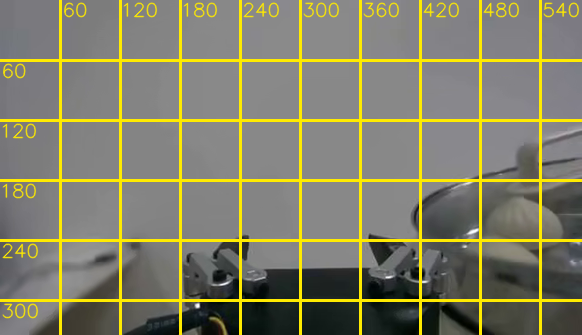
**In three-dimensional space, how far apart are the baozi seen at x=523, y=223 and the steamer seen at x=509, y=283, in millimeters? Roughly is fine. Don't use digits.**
one hundred sixty-nine millimetres

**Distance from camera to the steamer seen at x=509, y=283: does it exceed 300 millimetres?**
nope

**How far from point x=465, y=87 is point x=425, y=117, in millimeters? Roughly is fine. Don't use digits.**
ninety-eight millimetres

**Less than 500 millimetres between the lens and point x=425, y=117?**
nope

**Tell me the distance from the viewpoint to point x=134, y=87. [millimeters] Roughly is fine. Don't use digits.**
five hundred eighty-eight millimetres

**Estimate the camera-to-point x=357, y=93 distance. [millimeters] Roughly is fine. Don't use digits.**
five hundred ninety millimetres

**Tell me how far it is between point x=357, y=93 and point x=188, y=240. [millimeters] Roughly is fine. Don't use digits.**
four hundred fifty-six millimetres

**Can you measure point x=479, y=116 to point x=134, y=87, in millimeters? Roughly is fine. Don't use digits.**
six hundred ninety-two millimetres

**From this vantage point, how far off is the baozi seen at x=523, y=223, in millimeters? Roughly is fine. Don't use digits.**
three hundred thirty-two millimetres

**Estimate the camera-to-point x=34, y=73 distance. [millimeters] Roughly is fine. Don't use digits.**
five hundred eighty-three millimetres

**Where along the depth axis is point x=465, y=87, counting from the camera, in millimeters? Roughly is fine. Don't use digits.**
five hundred eighty-eight millimetres

